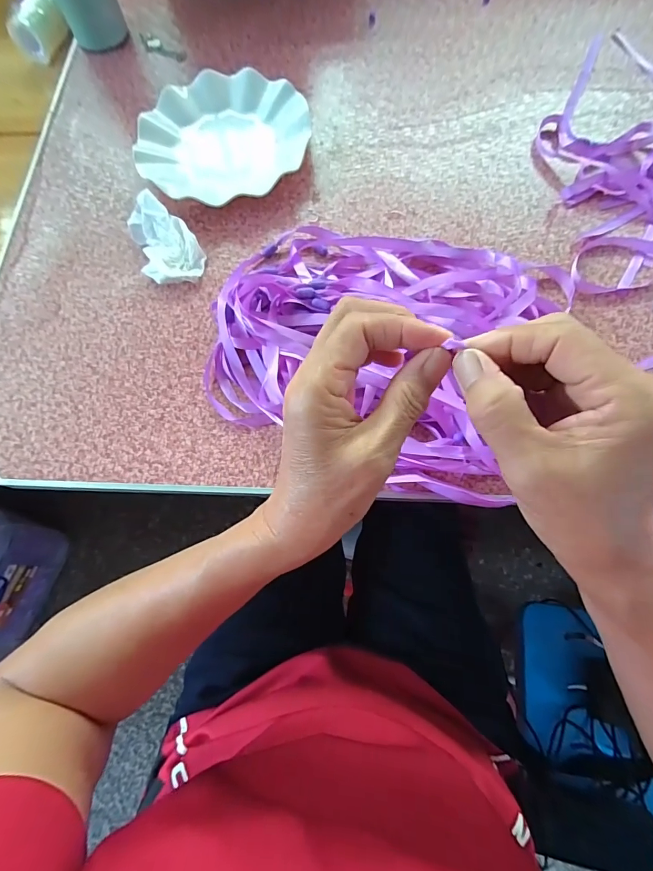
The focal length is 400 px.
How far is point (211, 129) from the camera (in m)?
0.421
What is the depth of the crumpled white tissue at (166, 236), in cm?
39.4
